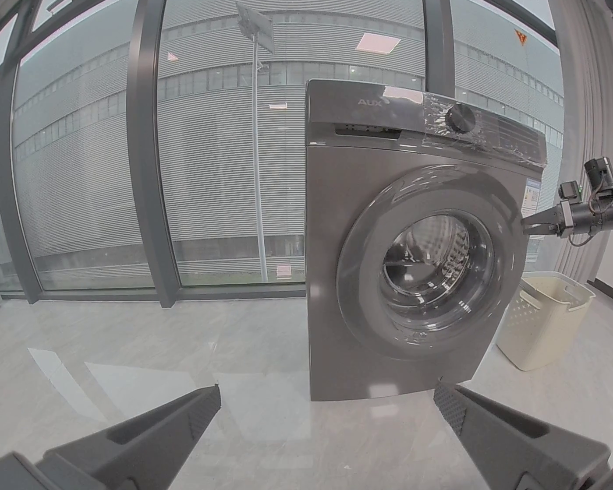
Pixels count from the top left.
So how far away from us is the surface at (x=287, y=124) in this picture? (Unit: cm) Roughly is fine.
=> 105
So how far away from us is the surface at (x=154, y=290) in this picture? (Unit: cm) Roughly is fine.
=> 124
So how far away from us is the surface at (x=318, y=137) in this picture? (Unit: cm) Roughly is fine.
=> 38
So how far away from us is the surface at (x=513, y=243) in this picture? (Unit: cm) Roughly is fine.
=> 44
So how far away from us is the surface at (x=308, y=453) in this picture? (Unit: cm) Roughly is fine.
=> 45
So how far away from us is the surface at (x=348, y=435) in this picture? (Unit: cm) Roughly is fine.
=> 50
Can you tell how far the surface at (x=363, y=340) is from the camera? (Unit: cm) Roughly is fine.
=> 51
